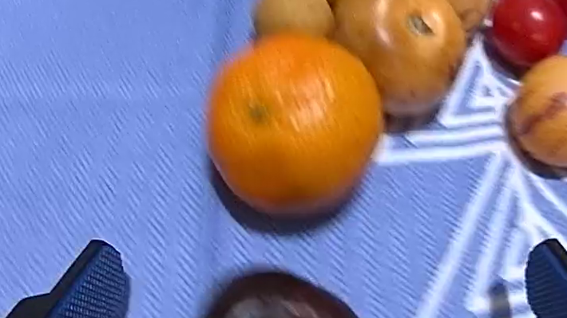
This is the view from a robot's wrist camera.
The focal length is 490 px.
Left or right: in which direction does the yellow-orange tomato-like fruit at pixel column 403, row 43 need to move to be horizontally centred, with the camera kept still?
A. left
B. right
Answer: A
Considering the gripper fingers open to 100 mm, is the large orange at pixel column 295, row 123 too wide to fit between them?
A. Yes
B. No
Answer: B
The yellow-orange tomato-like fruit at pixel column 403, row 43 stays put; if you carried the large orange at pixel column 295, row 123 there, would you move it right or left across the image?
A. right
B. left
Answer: A
